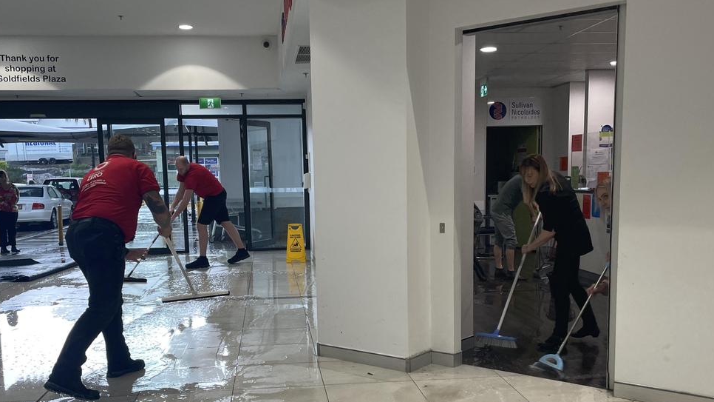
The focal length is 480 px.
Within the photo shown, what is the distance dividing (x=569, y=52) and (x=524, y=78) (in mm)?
1702

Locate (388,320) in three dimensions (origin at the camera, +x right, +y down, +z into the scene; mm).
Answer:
(217, 831, 3353)

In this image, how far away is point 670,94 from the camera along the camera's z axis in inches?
106

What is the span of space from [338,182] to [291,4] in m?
1.57

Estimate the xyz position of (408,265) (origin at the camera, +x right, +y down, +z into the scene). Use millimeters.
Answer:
(347, 434, 3263)

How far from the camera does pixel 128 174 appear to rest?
3149 millimetres

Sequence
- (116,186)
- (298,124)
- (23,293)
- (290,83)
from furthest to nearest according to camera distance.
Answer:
(298,124) > (290,83) > (23,293) > (116,186)

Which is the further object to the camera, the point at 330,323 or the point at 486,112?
the point at 486,112

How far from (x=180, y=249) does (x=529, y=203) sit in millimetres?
6101

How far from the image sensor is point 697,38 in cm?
260

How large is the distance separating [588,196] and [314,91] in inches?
170

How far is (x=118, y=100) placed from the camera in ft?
24.3

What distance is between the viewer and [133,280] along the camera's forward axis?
19.4 ft

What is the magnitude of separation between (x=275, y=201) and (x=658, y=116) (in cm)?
627

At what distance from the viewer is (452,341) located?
3404 mm

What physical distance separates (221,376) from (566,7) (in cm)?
328

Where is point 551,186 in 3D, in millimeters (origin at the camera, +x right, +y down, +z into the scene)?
(1513, -113, 3749)

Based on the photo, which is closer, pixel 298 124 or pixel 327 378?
pixel 327 378

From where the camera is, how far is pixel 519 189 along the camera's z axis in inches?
222

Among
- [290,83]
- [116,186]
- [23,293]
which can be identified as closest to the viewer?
[116,186]

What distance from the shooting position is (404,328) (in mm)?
3307

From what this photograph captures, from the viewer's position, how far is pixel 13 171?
1074 cm

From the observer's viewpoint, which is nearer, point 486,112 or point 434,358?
point 434,358
